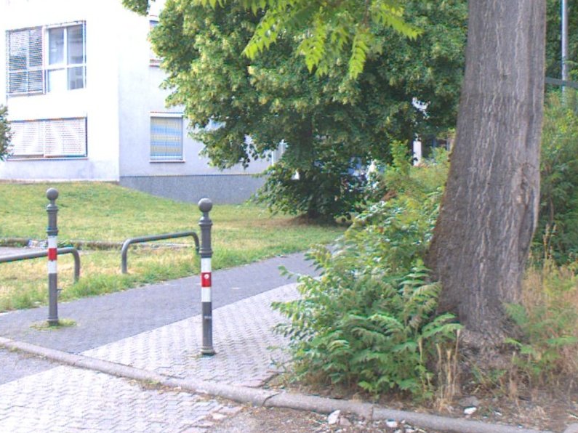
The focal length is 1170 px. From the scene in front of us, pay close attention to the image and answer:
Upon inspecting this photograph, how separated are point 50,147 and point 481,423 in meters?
35.6

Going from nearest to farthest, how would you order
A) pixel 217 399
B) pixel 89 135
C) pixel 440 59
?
1. pixel 217 399
2. pixel 440 59
3. pixel 89 135

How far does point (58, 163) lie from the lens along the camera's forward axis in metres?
40.2

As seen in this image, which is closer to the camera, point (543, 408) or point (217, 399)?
point (543, 408)

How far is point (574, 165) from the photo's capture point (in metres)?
9.22

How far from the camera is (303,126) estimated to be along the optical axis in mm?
22417

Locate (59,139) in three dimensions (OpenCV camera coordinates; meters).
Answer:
(-7.85, -2.51, 40.04)

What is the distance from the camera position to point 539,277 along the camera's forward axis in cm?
785

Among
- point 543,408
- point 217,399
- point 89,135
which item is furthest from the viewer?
point 89,135

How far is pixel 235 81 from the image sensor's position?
72.6 ft

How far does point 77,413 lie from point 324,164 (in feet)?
60.9

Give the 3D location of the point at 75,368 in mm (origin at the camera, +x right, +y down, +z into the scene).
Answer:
(-1443, 982, 8037)

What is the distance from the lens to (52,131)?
40.2 meters

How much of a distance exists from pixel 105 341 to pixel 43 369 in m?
0.85

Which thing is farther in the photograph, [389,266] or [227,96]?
[227,96]

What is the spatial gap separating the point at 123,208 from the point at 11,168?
11.8 m

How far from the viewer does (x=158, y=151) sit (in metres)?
39.3

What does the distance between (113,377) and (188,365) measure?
508 mm

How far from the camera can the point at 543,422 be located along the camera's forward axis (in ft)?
19.9

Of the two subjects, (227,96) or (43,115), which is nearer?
(227,96)

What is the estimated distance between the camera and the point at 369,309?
705 centimetres

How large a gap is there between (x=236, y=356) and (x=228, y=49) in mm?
14417

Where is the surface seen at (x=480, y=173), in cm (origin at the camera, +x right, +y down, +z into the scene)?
(112, -24, 681)
